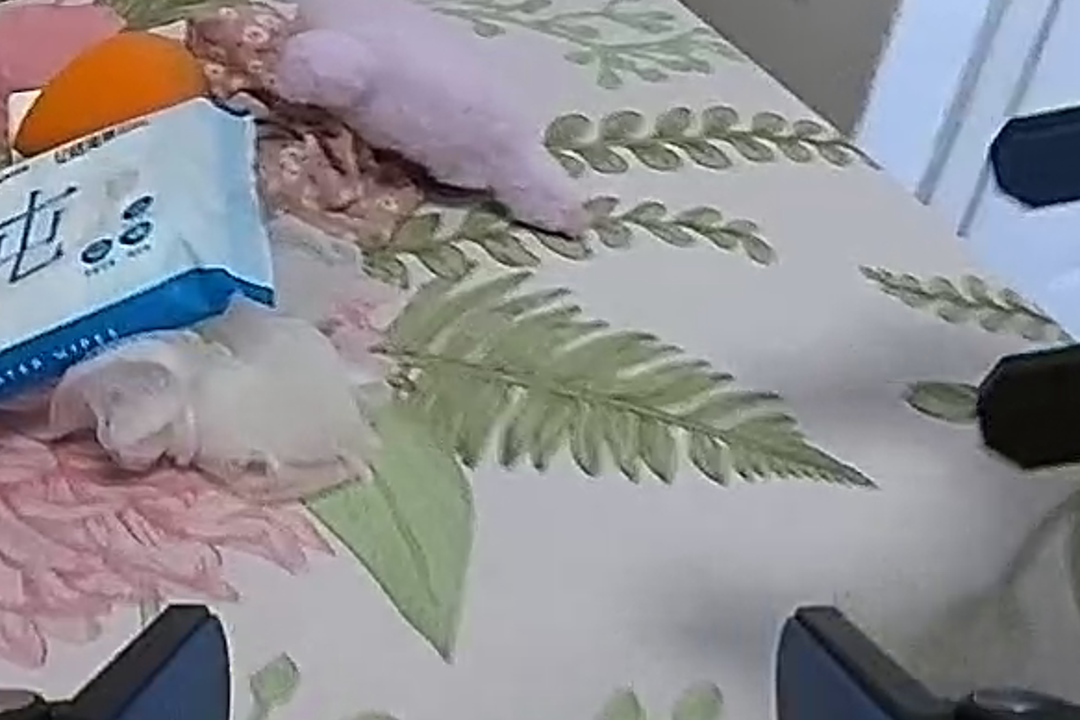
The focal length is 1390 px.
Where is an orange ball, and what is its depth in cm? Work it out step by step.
Position in the image: (112, 84)
Endpoints: (23, 113), (195, 53)
Size in pixels = sqrt((195 - 23)^2 + (113 - 53)^2) = 182 px
True size: about 4.9 cm
Distance from the camera = focal length * true size / size in pixels = 1390 * 4.9 / 182 = 37.4 cm
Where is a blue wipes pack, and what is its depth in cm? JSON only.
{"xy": [45, 289], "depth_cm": 29.5}
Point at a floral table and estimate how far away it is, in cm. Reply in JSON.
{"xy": [582, 504], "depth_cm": 34.1}
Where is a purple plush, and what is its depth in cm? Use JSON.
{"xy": [438, 104], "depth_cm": 38.5}
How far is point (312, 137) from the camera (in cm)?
38.5
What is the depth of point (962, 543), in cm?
34.7
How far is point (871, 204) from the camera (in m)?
0.46
